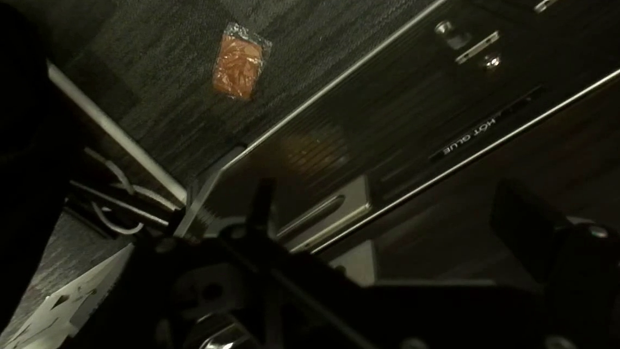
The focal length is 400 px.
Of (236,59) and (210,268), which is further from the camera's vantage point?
(236,59)

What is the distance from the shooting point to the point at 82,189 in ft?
3.42

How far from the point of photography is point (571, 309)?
7.6cm

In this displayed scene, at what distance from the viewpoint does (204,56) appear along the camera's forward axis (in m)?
0.98

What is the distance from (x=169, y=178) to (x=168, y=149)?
7.9cm

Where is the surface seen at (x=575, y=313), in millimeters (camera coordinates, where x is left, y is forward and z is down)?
(-50, 75, 26)

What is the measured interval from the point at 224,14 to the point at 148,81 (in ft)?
0.87

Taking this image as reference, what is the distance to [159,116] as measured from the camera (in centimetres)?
105.6

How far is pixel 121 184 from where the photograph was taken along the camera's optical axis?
1.11 m

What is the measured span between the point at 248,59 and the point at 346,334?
95.1 centimetres

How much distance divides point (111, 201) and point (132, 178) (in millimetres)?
94

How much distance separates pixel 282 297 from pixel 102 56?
110.6cm

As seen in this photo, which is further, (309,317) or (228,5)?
(228,5)

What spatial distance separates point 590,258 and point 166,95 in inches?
41.57

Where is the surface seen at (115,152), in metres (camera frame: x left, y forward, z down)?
(0.529, 1.092, -0.059)

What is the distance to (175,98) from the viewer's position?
1.03m

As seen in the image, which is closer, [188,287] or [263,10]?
[188,287]

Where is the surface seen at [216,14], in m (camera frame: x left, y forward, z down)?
(0.220, 0.940, -0.375)

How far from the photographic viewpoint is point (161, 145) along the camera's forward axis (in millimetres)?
1091

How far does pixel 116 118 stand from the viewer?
3.521 ft

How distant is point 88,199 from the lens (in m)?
1.05
